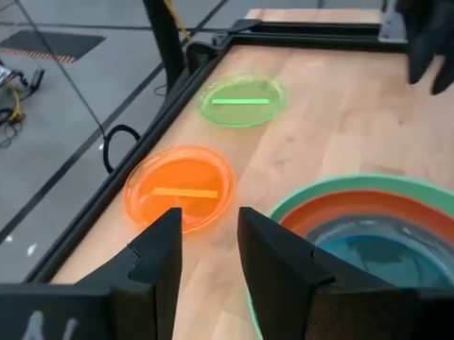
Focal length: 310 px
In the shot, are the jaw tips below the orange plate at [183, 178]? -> yep
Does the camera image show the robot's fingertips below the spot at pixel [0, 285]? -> nope
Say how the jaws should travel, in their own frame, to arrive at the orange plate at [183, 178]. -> left by 0.8 cm; down by 10.5 cm; forward by 32.6 cm
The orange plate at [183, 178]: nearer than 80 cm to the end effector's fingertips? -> yep
